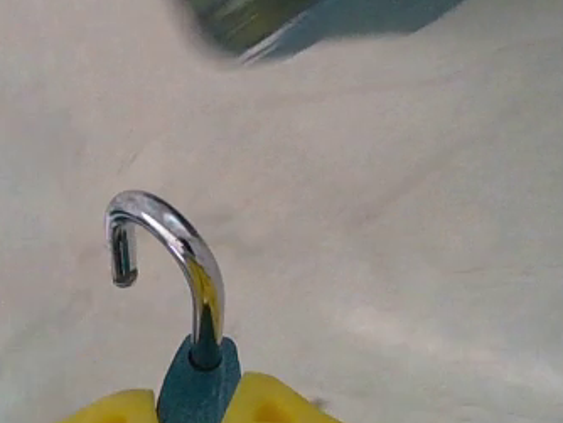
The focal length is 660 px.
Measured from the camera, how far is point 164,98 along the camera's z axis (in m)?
0.25

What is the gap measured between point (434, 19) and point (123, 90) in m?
0.13

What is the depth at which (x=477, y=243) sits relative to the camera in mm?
193

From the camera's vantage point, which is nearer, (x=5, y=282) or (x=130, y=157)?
(x=130, y=157)

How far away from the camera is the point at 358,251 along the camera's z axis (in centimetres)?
21.6

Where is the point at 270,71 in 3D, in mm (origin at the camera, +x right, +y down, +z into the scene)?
(-4, -46, 219)

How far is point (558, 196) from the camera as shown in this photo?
17.8cm

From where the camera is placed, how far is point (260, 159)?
23.0 cm

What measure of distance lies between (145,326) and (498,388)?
0.486 ft

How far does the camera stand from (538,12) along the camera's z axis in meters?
0.17

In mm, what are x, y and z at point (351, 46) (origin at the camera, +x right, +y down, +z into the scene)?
(20, -49, 200)

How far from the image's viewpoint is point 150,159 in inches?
10.30

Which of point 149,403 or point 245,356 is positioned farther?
point 245,356

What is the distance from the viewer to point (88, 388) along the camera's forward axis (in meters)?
0.33

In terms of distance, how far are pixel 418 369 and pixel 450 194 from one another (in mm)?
57

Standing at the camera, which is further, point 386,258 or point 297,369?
point 297,369

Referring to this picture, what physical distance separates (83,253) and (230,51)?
19.6 centimetres

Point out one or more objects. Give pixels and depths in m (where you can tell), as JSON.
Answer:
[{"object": "silvery shackle", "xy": [187, 243]}, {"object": "padlock", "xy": [193, 395], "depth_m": 0.087}]
